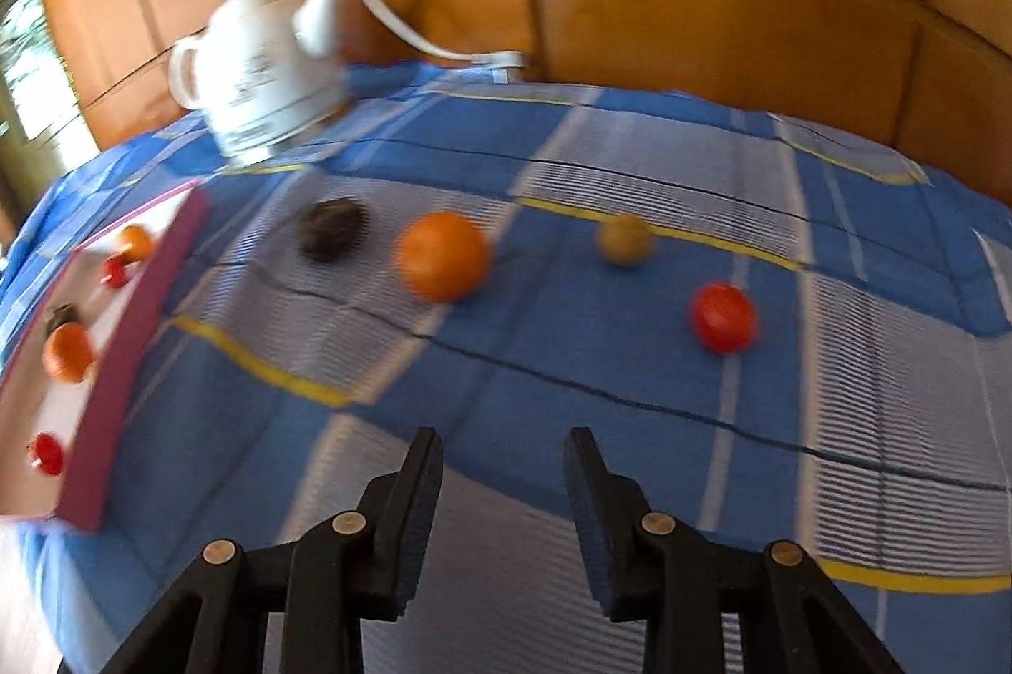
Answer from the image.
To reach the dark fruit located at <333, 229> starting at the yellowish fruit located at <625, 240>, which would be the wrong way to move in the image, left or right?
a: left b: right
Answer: b
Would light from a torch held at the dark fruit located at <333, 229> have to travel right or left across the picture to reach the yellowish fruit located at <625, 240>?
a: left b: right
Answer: b
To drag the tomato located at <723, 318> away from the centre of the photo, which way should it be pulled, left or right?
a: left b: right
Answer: b
